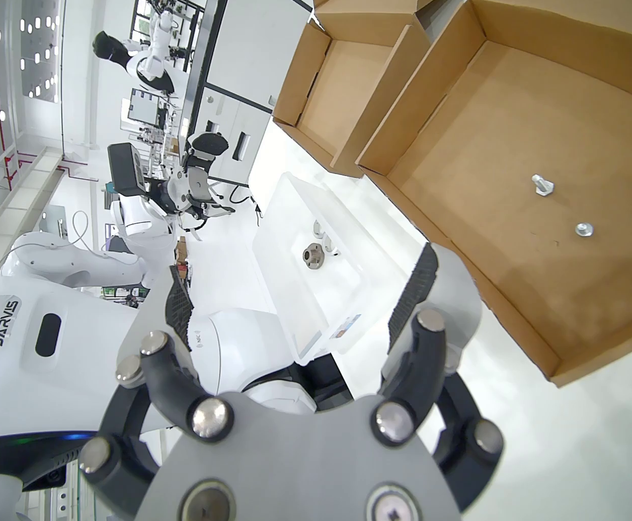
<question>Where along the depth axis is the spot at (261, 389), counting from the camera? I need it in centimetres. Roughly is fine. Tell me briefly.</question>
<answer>Roughly 50 cm.</answer>
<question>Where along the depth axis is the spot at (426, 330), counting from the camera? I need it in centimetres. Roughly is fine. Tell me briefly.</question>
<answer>Roughly 7 cm.</answer>
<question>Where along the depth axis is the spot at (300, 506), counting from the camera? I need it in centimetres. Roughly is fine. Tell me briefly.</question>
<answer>Roughly 5 cm.</answer>
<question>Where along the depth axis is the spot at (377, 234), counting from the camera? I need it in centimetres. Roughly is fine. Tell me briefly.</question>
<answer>Roughly 40 cm.</answer>
